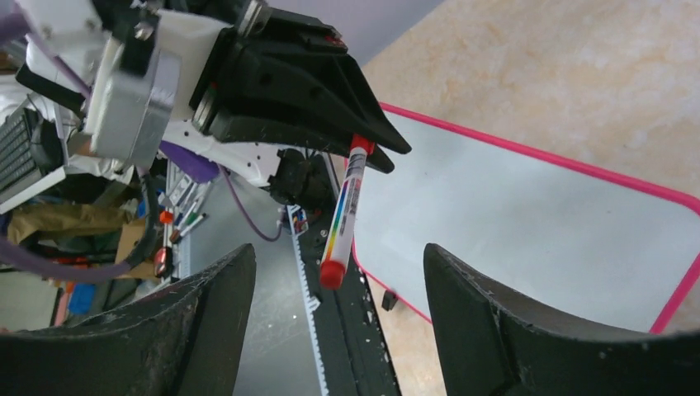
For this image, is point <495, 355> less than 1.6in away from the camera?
no
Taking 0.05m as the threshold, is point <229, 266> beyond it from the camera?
yes
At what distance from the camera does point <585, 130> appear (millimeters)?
467mm
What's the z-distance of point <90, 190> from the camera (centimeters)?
279cm
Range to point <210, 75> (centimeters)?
18cm
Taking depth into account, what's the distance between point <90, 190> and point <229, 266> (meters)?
3.36m
